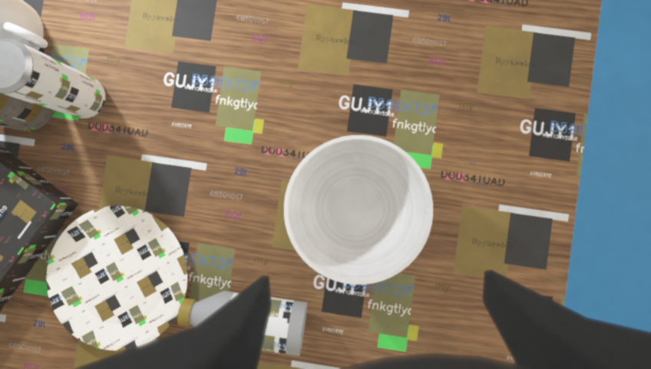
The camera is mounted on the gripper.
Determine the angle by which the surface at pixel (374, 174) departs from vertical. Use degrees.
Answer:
46°
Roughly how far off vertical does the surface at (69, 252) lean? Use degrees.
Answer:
69°
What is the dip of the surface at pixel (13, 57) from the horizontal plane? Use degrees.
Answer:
0°
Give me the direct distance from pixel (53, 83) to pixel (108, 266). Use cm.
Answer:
22 centimeters
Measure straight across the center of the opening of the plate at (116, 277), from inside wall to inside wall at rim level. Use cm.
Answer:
16 centimeters
